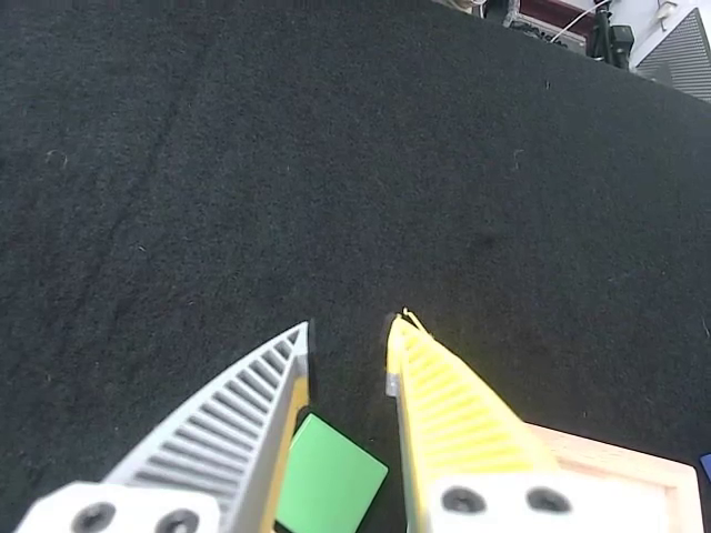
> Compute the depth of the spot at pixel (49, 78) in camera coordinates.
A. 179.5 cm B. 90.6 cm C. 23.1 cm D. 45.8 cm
C. 23.1 cm
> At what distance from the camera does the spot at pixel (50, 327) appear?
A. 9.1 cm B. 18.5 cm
B. 18.5 cm
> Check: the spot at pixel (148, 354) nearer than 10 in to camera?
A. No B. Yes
B. Yes
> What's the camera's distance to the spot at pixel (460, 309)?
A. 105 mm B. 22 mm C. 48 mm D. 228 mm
D. 228 mm
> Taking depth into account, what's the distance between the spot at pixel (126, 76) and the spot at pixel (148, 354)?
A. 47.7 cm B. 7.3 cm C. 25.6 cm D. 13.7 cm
D. 13.7 cm
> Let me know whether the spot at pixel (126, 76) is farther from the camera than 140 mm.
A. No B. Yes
B. Yes
